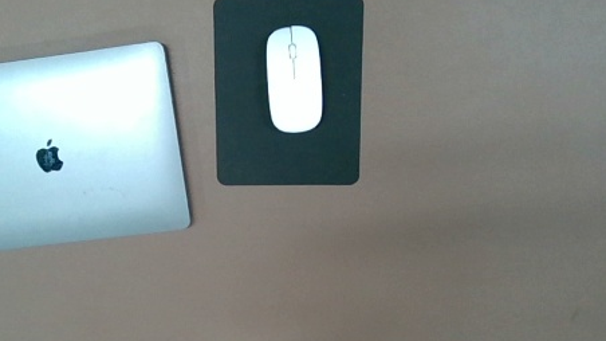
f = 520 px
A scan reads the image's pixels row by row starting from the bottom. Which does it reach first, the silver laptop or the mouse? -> The silver laptop
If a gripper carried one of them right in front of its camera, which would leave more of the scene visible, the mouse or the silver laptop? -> The mouse
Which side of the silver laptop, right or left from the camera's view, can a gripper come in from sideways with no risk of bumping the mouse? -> Left
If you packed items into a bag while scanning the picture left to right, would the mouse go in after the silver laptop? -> Yes
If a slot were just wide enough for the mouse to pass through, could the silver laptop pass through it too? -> No
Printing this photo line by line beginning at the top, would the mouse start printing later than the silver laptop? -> No
